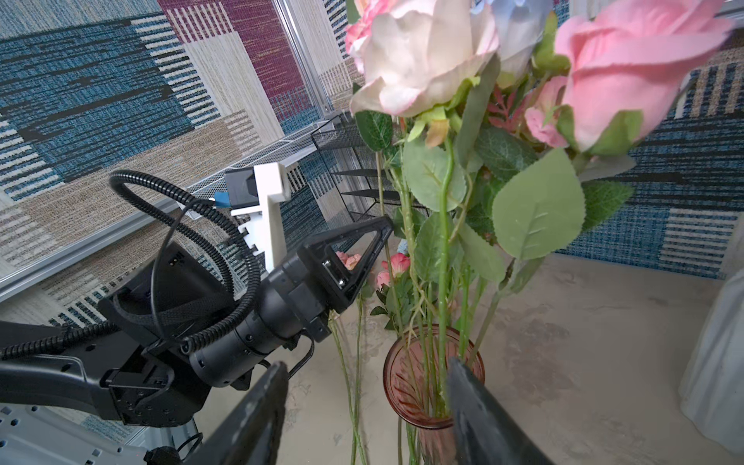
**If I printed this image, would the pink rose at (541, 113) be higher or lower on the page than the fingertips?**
In the image, the pink rose at (541, 113) appears higher than the fingertips.

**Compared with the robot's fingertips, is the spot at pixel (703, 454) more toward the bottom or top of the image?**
The spot at pixel (703, 454) is closer to the bottom edge than the robot's fingertips.

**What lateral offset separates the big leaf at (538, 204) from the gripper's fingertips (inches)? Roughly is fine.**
4 inches to the right, approximately.

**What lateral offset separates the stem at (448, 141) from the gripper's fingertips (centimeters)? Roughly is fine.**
Just about 5 centimeters to the right.

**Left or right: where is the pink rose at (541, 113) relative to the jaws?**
Right for the pink rose at (541, 113).

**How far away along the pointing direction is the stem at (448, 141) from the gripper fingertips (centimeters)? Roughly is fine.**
10 centimeters in the pointing direction.

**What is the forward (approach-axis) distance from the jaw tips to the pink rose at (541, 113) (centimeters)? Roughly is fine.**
10 centimeters or so.

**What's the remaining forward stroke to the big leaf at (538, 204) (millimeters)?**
Approximately 71 millimeters.

